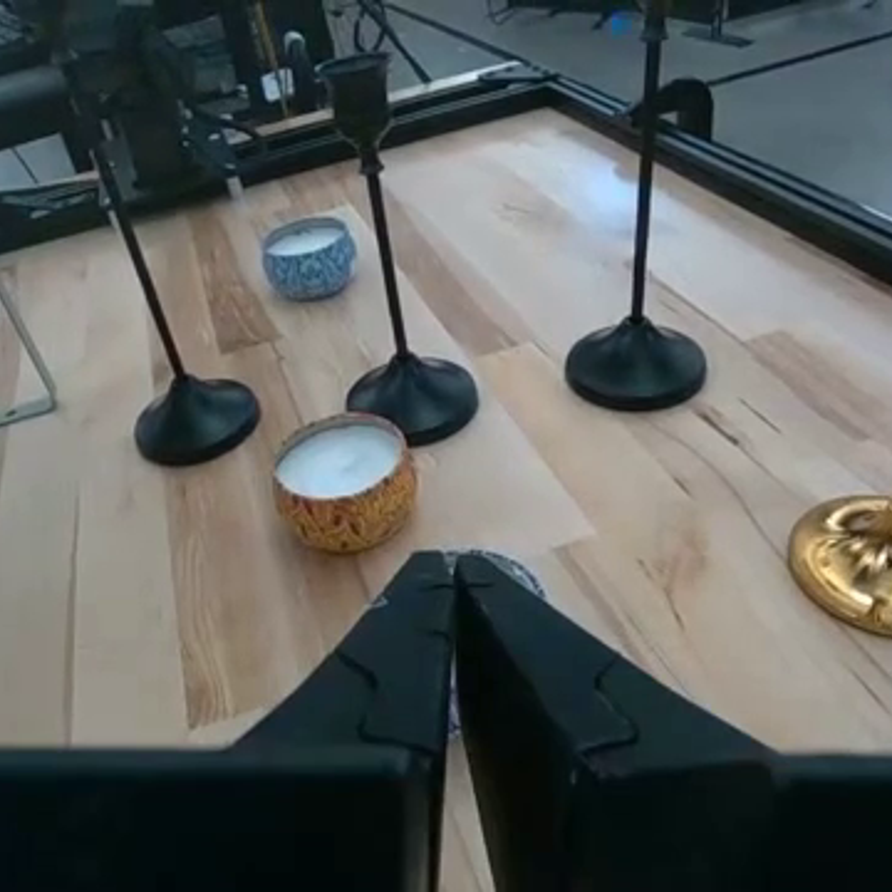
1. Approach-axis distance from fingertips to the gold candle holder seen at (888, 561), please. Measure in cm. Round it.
15 cm
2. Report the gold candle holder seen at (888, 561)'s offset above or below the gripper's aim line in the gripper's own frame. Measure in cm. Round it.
down: 8 cm
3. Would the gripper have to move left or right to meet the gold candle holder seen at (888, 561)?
right
